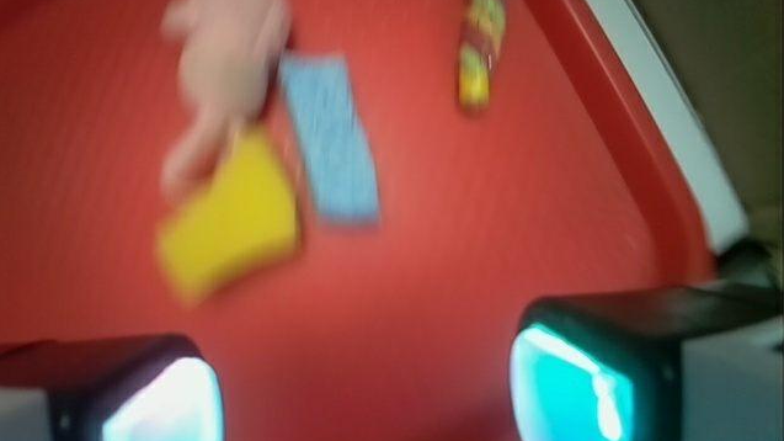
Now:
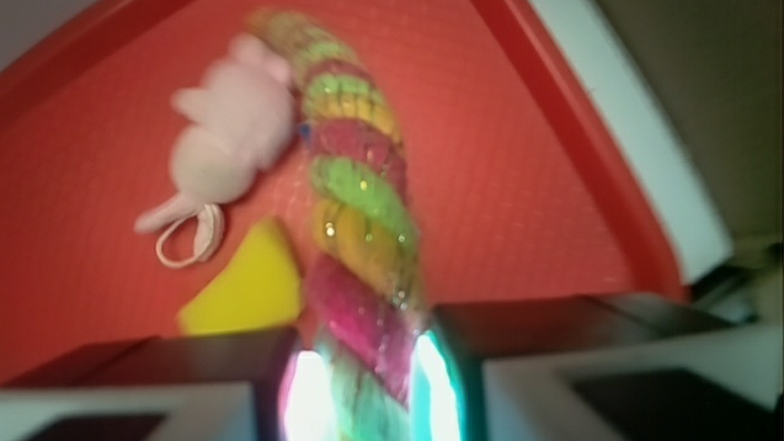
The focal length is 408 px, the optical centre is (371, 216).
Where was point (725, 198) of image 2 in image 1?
[744, 165]
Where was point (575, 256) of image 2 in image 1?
[593, 219]
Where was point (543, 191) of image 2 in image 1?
[560, 146]
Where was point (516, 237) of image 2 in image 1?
[531, 194]
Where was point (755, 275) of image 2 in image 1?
[773, 248]
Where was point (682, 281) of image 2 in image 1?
[707, 246]
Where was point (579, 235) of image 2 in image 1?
[597, 196]
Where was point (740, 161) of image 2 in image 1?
[761, 123]
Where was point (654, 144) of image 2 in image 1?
[672, 105]
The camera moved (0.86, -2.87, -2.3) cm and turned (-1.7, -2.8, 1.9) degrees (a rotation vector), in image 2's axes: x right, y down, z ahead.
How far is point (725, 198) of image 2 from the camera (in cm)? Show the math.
Same point in image 1: (744, 165)
Lens distortion: too large to triangulate
Depth ≈ 20.4 cm
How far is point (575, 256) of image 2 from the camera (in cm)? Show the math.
Same point in image 1: (593, 219)
Lens distortion: small
With the camera's turn undone = (593, 219) rotated by (1.7, 2.8, -1.9) degrees = (619, 199)
Parallax in y = 199 - 256 = -57 px
Pixels from centre = 199 - 216 = -17 px
Depth = (focal length · move down - pixels from centre · move ahead) / parallax = (408 · (-2.87) - (-17) · (-2.3)) / (-57) = (-1170.96 - 39.1) / (-57) = -1210.06 / (-57) = 21.2 cm
